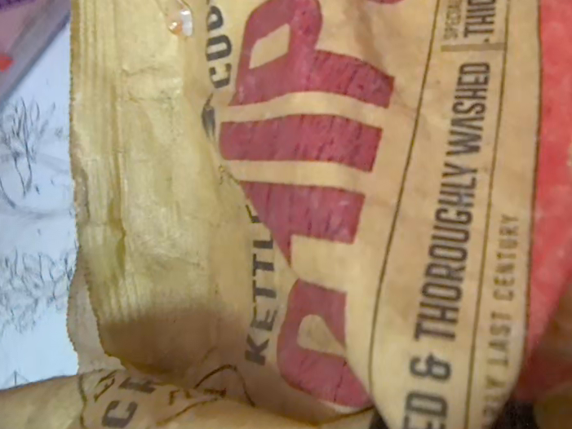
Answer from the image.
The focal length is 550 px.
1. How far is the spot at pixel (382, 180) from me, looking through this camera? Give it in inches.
About 3.7 inches.
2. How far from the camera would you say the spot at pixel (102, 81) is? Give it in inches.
About 6.0 inches.
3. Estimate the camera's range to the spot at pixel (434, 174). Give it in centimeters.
About 9.0 centimeters.
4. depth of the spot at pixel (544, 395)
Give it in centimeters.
About 8.5 centimeters.
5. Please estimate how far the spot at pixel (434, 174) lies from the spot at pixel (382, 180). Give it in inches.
About 0.4 inches.
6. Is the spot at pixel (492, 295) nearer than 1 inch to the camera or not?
No.
